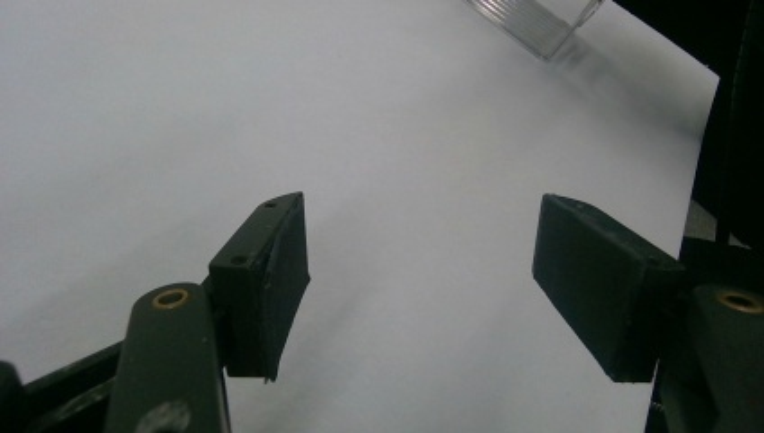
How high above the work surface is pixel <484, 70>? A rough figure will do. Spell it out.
Zero centimetres
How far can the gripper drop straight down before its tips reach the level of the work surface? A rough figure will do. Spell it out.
Seven centimetres
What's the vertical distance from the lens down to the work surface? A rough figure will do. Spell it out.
Fifteen centimetres
